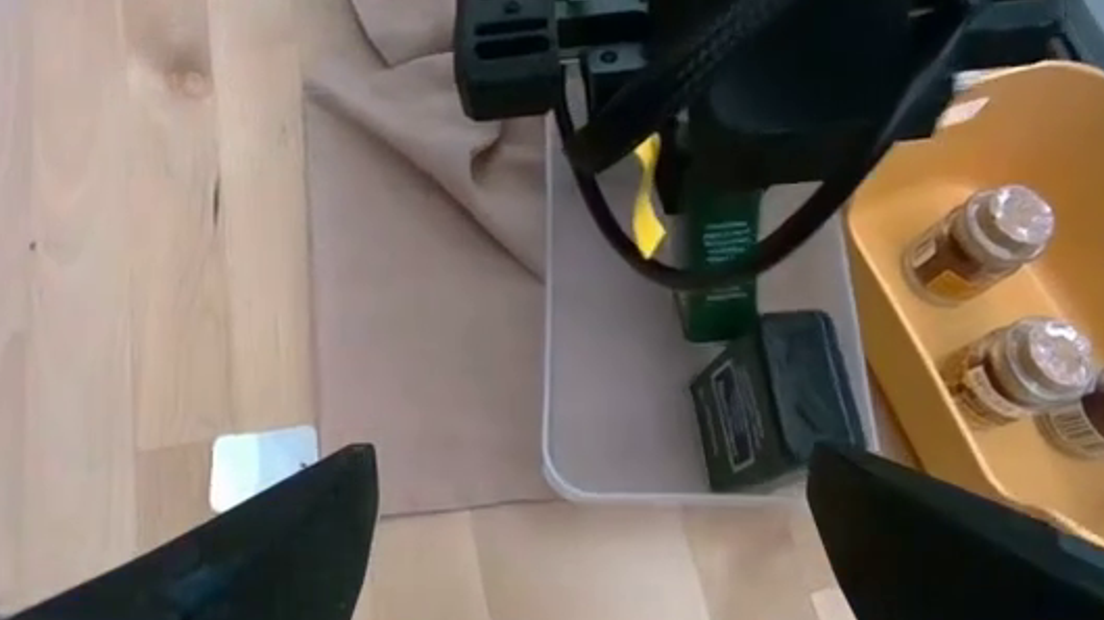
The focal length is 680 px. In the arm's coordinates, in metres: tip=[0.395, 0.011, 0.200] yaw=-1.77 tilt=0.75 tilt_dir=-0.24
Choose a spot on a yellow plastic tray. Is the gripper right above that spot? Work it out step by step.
Yellow plastic tray: pixel (1061, 132)
Going straight down, the gripper lands at: (539, 573)
Gap right in the image: about 0.252 m
Gap up in the image: about 0.203 m
Image right, in the arm's axes = (cos(yaw), sin(yaw)) = (cos(-1.77), sin(-1.77)) = (-0.198, -0.980)
Image up, in the arm's axes = (-sin(yaw), cos(yaw)) = (0.980, -0.198)
Move = gap right * image right + gap up * image up = 0.252 * (-0.198, -0.980) + 0.203 * (0.980, -0.198) = (0.149, -0.287) m
Goal = tip + move = (0.395, 0.011) + (0.149, -0.287) = (0.544, -0.276) m
Length of the move = sqrt(0.149^2 + (-0.287)^2) = 0.323 m
Lined up (within 0.02 m)? 0.323 >= 0.02, so no
